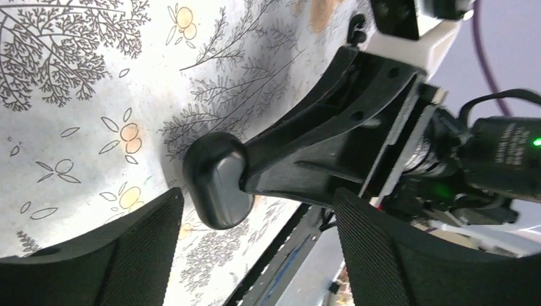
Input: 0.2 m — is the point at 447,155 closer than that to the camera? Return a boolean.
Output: False
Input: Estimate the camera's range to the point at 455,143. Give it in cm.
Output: 24.3
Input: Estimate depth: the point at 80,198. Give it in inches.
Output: 5.5
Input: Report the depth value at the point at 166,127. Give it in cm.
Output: 16.7
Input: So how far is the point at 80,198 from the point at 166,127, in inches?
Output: 2.1
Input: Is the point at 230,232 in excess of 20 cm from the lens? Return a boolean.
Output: True
